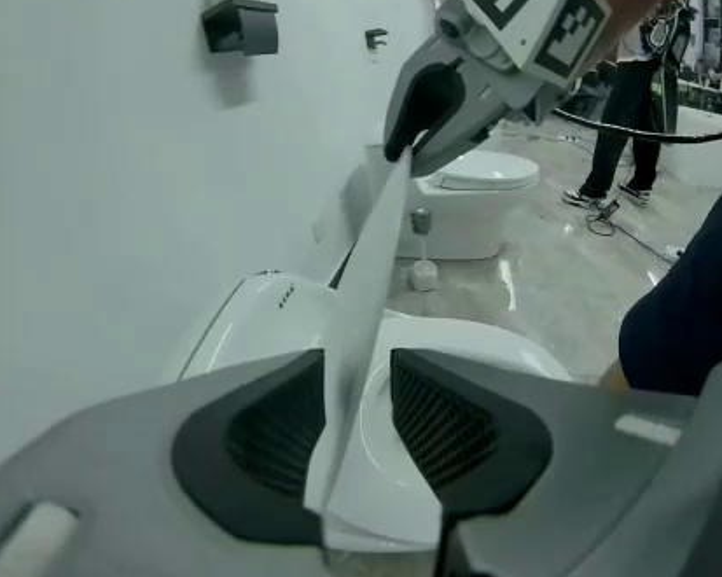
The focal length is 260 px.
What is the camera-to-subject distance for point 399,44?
1582 millimetres

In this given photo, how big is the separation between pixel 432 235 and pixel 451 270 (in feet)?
0.65

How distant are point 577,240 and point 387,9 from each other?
2.07 m

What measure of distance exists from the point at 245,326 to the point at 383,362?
24.1 cm

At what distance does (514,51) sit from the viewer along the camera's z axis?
0.325 ft

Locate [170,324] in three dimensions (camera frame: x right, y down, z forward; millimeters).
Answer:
(-417, 98, 523)

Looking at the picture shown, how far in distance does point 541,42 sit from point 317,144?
0.94 metres

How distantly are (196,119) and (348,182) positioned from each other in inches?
32.05

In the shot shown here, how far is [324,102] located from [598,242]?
5.117 ft

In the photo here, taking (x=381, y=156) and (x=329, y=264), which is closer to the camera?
(x=381, y=156)

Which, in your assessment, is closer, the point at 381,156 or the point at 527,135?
the point at 381,156

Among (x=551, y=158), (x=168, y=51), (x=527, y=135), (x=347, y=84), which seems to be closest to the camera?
(x=168, y=51)

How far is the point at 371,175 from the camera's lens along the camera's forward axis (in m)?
1.04

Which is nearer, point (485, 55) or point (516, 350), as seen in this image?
point (485, 55)

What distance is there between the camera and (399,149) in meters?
0.21

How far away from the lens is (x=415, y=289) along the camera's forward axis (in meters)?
1.19

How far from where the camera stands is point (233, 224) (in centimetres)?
63.3

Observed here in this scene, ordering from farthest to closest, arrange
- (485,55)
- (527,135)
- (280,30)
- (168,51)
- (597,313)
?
(527,135)
(597,313)
(280,30)
(168,51)
(485,55)

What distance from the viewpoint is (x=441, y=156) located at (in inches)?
7.38

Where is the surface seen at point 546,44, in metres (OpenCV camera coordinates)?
(0.109, -0.130, 0.090)

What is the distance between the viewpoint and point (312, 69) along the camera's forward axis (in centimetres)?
74.9

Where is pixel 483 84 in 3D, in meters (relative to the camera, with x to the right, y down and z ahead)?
(0.091, -0.142, 0.143)

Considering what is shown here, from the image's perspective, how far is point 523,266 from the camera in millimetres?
1157
